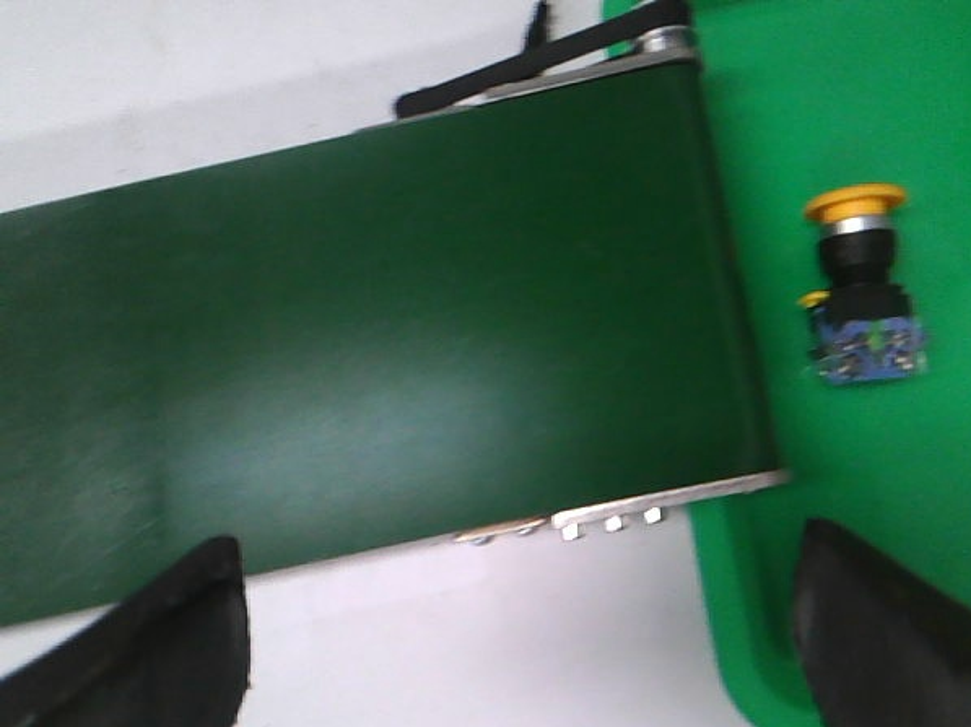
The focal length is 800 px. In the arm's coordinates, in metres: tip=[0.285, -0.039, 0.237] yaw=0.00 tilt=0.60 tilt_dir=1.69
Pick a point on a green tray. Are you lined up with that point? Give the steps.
Green tray: at (913, 93)
Going straight down, the gripper lands at: (578, 571)
Offset right in the picture: about 0.154 m
Offset up in the picture: about 0.201 m
Picture right, in the arm's axes = (cos(yaw), sin(yaw)) = (cos(0.00), sin(0.00)) = (1.000, 0.000)
Picture up, in the arm's axes = (-sin(yaw), cos(yaw)) = (0.000, 1.000)
Move = offset right * picture right + offset up * picture up = 0.154 * (1.000, 0.000) + 0.201 * (0.000, 1.000) = (0.154, 0.201) m
Target = tip + move = (0.285, -0.039) + (0.154, 0.201) = (0.439, 0.162) m
Length of the move = sqrt(0.154^2 + 0.201^2) = 0.253 m
Lined up (within 0.02 m)? 0.253 >= 0.02, so no
